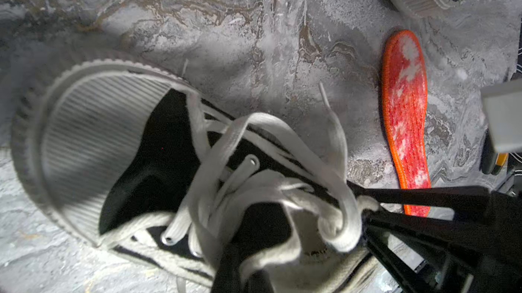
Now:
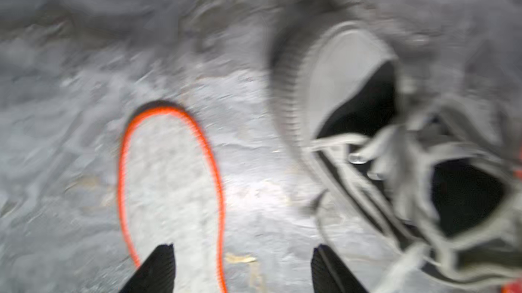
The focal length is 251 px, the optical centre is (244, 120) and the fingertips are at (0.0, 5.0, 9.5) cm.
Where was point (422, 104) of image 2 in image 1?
[223, 142]
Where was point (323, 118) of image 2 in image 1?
[104, 203]
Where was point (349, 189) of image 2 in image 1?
[179, 273]
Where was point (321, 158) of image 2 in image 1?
[125, 252]
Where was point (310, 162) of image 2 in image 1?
[122, 252]
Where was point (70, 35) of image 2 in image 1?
out of view
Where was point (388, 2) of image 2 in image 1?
out of view
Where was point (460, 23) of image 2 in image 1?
out of view
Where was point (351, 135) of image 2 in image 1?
[149, 216]
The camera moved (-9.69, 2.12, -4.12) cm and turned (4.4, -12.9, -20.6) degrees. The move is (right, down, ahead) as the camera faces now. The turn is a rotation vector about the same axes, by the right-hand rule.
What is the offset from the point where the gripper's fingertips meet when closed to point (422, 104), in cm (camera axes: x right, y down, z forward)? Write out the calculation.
Same point in image 1: (223, 142)
Lens distortion: small
With the camera's turn undone = (223, 142) rotated by (-4.4, 12.9, 20.6) degrees = (269, 163)
Disparity in x = 269 − 422 = -153 px
Pixels from centre = 269 − 244 = 25 px
Depth = (focal length × move right − pixels from centre × move ahead) ÷ disparity = (251 × (-9.69) − 25 × (-4.12)) ÷ (-153) = (-2432.19 − (-103)) ÷ (-153) = -2329.19 ÷ (-153) = 15.2 cm
Right of the camera = (x − centre x) × depth ÷ focal length = (422 − 244) × 15.2 ÷ 251 = 10.8 cm
Down from the camera = (y − centre y) × depth ÷ focal length = (104 − 120) × 15.2 ÷ 251 = -1.0 cm
Offset = (right, down, depth) − fingertips = (10.8, -1.0, 15.2) − (0.0, 5.0, 9.5) = (10.8, -6.0, 5.7) cm
If I closed now, would that point be between the fingertips? no
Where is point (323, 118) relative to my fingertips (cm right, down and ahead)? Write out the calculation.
Same point in image 1: (104, 203)
Lens distortion: small
With the camera's turn undone = (104, 203) rotated by (-4.4, 12.9, 20.6) degrees = (147, 174)
Disparity in x = 147 − 323 = -176 px
Pixels from centre = 147 − 244 = -97 px
Depth = (focal length × move right − pixels from centre × move ahead) ÷ disparity = (251 × (-9.69) − (-97) × (-4.12)) ÷ (-176) = (-2432.19 − 399.64) ÷ (-176) = -2831.83 ÷ (-176) = 16.1 cm
Right of the camera = (x − centre x) × depth ÷ focal length = (323 − 244) × 16.1 ÷ 251 = 5.1 cm
Down from the camera = (y − centre y) × depth ÷ focal length = (118 − 120) × 16.1 ÷ 251 = -0.1 cm
Offset = (right, down, depth) − fingertips = (5.1, -0.1, 16.1) − (0.0, 5.0, 9.5) = (5.1, -5.1, 6.6) cm
If I closed now, would that point be between the fingertips? no
